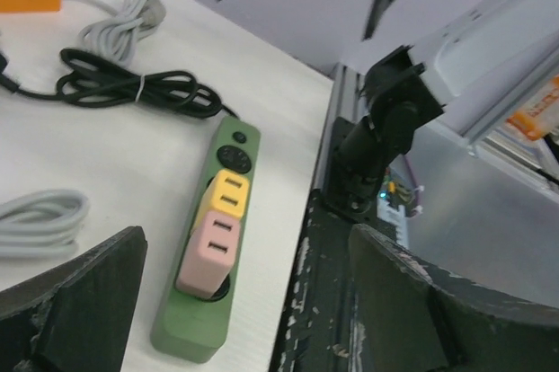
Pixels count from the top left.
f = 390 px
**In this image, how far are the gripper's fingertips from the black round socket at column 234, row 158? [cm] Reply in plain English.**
Looks like 23.0 centimeters.

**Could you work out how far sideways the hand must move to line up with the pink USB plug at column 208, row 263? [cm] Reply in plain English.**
Around 2.4 centimeters left.

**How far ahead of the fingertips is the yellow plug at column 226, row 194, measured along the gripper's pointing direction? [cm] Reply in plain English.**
8.8 centimeters.

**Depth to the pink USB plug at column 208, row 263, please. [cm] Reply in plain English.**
Its depth is about 23.4 centimeters.

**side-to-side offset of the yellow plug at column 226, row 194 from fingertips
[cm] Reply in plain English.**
Around 1.6 centimeters left.

